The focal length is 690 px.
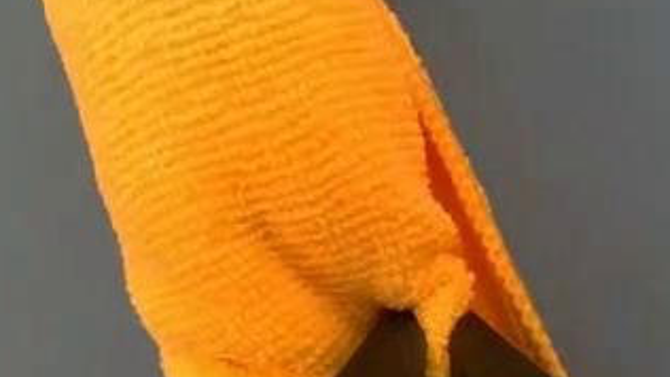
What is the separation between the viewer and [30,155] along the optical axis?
5.96 inches

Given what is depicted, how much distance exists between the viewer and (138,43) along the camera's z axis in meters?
0.104

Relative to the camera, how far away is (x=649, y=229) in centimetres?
11.2

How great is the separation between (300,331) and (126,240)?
0.031 m

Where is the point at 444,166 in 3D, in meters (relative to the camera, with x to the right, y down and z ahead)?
(0.018, -0.004, 0.114)

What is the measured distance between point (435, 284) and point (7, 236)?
95mm

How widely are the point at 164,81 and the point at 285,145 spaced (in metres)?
0.020

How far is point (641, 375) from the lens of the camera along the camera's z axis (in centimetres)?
10.5

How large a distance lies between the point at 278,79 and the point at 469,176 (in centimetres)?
3.5

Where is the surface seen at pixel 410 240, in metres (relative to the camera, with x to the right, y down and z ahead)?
(0.011, 0.008, 0.101)

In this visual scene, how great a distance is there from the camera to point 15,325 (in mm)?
138

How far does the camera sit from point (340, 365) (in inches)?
3.98

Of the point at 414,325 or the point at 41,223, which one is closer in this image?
the point at 414,325

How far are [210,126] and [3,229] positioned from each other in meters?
0.071

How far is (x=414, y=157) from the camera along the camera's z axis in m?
0.106

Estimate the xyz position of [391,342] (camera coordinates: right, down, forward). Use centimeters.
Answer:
(0.7, 2.0, 8.9)

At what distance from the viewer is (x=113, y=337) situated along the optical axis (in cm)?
13.2

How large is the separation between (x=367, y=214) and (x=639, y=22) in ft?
0.214

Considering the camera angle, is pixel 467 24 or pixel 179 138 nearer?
pixel 179 138

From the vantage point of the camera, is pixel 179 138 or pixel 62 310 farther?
pixel 62 310

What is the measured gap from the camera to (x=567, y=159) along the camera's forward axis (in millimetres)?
120
